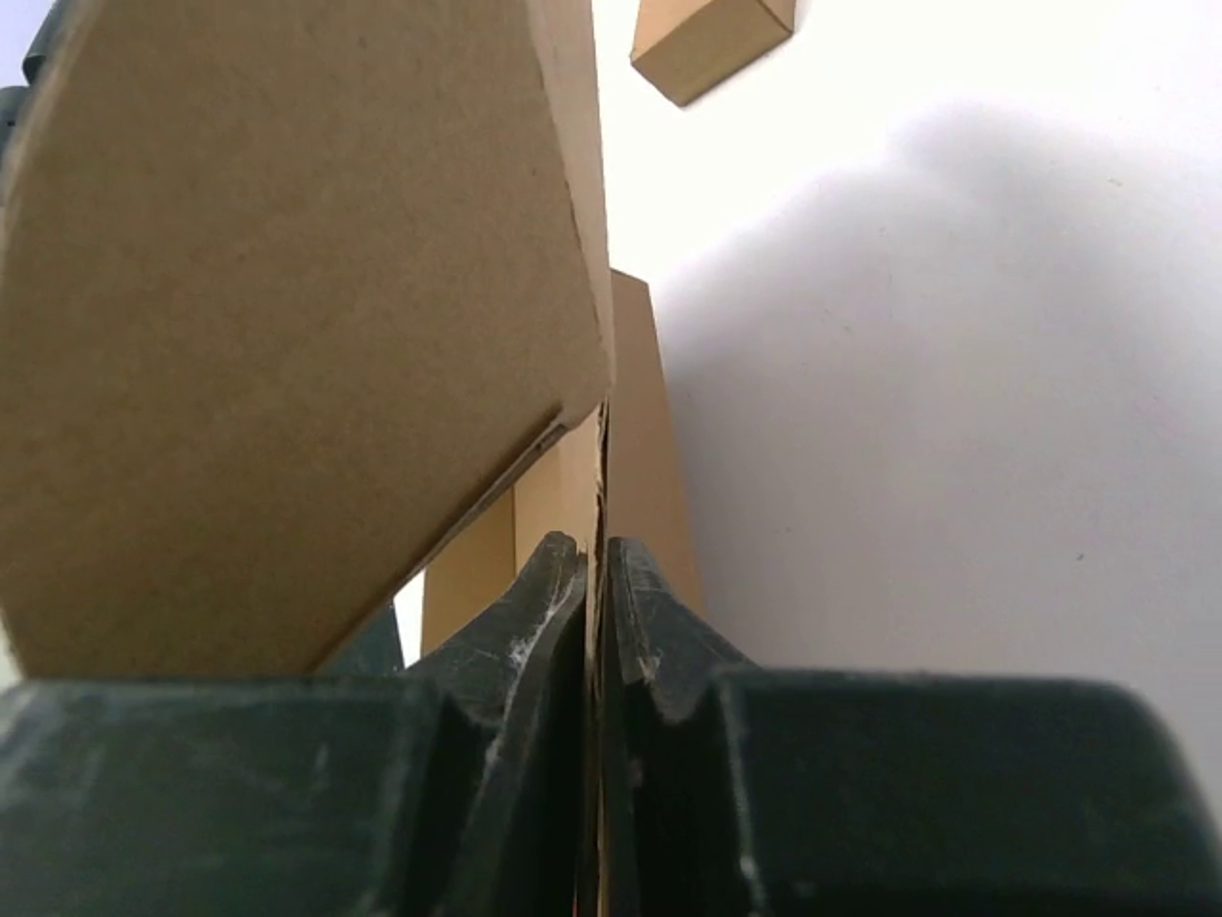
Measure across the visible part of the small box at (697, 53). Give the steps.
True size ≈ 8.4 cm
Edge pixels: (631, 53), (764, 53)
Size in the image = 764 - 631 = 133 px
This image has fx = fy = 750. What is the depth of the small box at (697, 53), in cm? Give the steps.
Depth = focal length × true size / size in the image = 750 × 8.4 / 133 = 47.4 cm
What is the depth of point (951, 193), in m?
0.325
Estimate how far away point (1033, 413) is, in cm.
26.9
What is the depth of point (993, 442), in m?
0.277
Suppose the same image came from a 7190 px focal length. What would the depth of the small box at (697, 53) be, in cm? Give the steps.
Depth = focal length × true size / size in the image = 7190 × 8.4 / 133 = 454.1 cm
